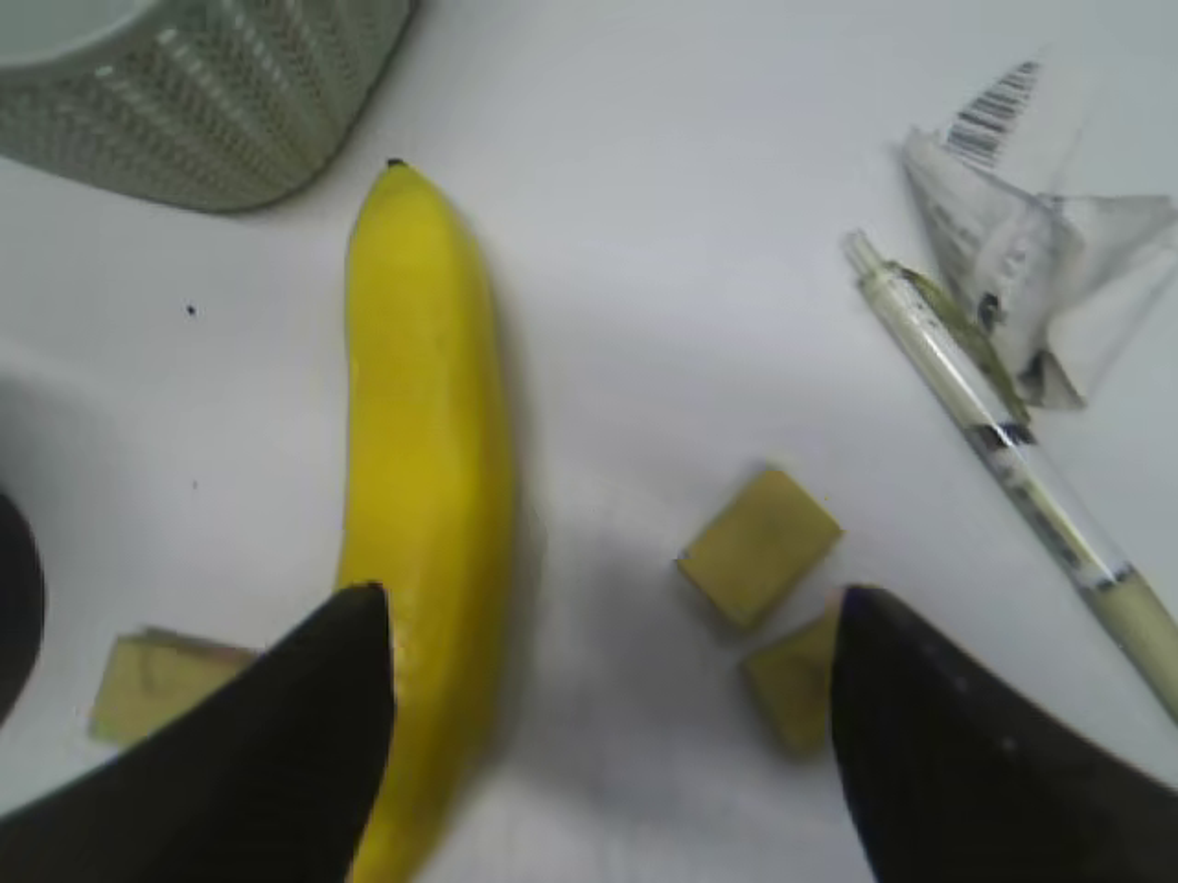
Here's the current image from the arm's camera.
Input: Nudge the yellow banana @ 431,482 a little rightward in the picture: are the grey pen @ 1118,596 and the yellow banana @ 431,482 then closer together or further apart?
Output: closer together
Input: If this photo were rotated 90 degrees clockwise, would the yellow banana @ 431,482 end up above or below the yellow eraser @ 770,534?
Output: above
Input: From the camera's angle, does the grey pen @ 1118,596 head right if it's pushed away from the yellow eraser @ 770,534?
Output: yes
